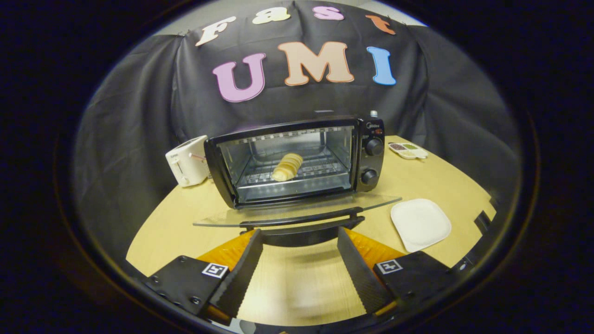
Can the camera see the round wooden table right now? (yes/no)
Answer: Yes.
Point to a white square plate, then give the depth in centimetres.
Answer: x=420, y=223, 22.3 cm
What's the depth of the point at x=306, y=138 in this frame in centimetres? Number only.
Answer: 46.7
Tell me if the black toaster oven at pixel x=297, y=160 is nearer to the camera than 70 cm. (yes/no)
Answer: Yes.
